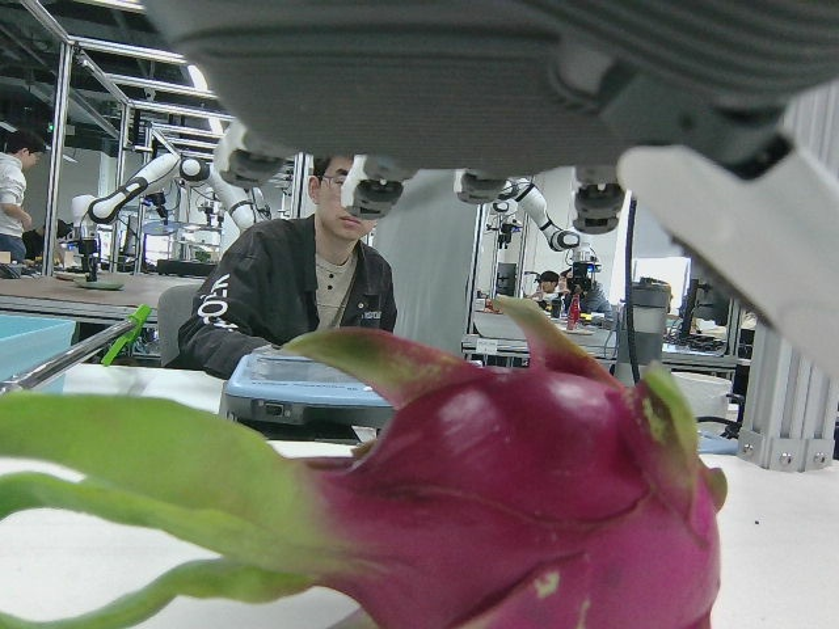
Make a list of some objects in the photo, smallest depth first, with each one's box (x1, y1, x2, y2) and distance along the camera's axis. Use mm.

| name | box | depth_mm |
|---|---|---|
| pink dragon fruit | [0, 300, 726, 629] | 123 |
| blue plastic device | [223, 349, 393, 429] | 525 |
| light blue bin | [0, 314, 76, 393] | 615 |
| green plastic clip | [101, 304, 151, 366] | 988 |
| gray chair | [157, 283, 201, 366] | 1325 |

